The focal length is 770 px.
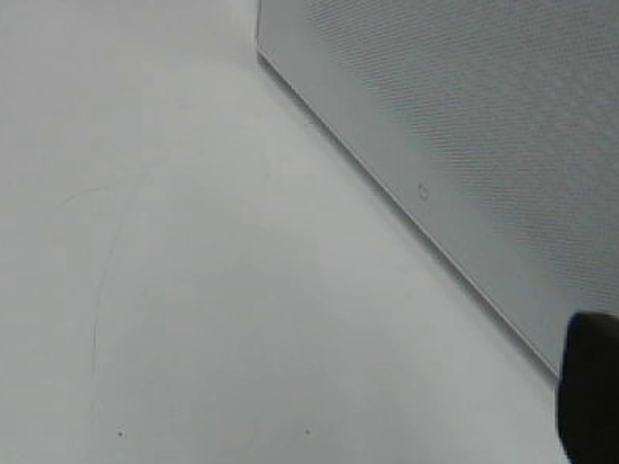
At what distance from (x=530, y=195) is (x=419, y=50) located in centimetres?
9.2

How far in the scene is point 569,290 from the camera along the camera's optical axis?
1.213ft

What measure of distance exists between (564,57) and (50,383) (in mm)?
278

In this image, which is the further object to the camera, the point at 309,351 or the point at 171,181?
the point at 171,181

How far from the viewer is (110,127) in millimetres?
492

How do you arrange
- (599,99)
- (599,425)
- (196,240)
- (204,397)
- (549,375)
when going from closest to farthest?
(599,425)
(599,99)
(204,397)
(549,375)
(196,240)

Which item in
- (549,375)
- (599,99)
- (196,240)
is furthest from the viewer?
(196,240)

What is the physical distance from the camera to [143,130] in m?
0.494

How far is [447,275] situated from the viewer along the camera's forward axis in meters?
0.444

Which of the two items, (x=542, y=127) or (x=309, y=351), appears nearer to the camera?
(x=542, y=127)

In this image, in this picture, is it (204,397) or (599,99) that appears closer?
(599,99)

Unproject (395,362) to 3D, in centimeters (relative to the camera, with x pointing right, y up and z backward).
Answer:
(4.4, -6.7, -40.4)

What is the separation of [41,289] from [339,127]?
0.207m

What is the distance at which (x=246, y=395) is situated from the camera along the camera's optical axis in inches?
15.11

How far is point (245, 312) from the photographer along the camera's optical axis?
41.4 cm

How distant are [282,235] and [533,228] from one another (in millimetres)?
143

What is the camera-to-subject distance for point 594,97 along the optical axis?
0.314m

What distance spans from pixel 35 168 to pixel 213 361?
0.173 meters

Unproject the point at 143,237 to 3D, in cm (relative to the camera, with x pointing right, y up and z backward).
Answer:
(-9.5, -0.3, -43.9)

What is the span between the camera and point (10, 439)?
1.174ft

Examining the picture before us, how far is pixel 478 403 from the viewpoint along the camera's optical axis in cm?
39.4

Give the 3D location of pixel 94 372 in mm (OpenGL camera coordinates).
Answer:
(-107, -70, -383)

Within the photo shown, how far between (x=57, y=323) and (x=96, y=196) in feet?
0.293
